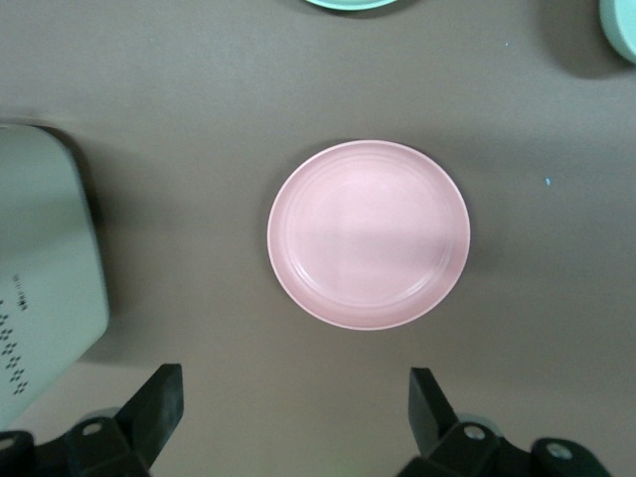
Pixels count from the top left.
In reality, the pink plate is 20.1 cm wide.
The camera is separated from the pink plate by 40.2 cm.
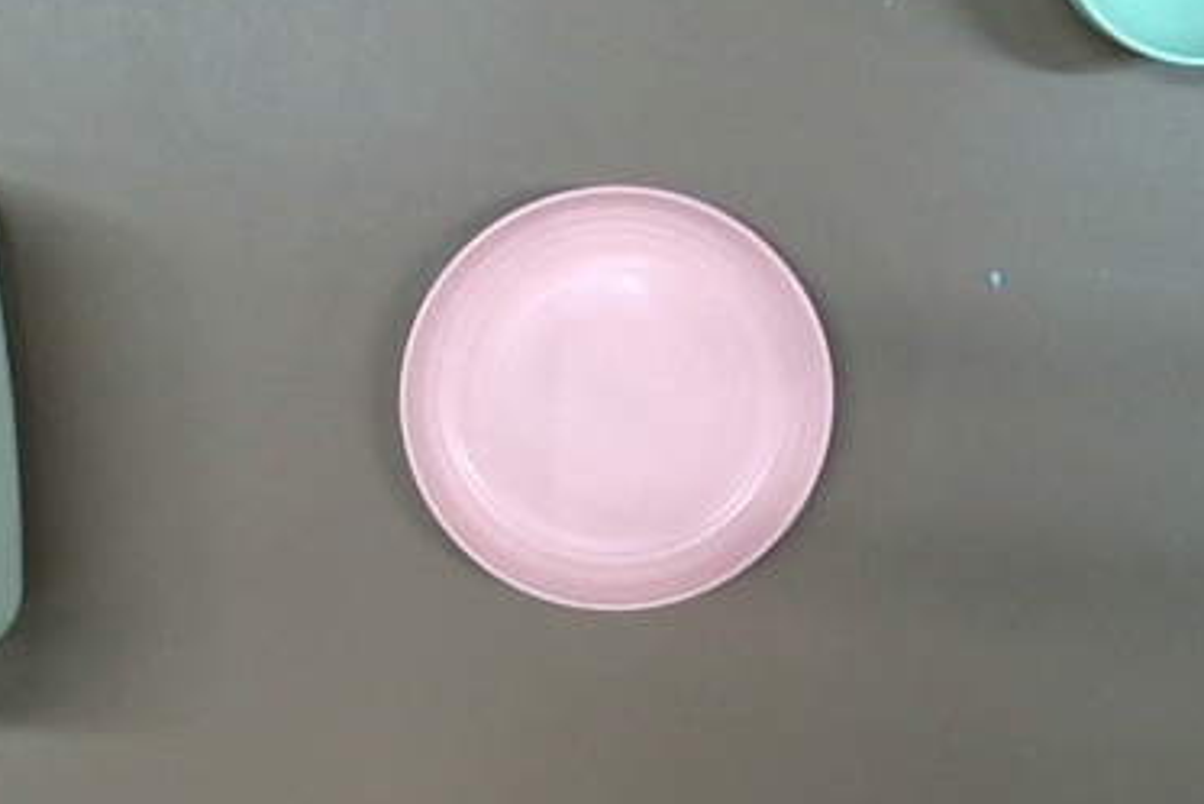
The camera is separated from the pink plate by 59.8 cm.
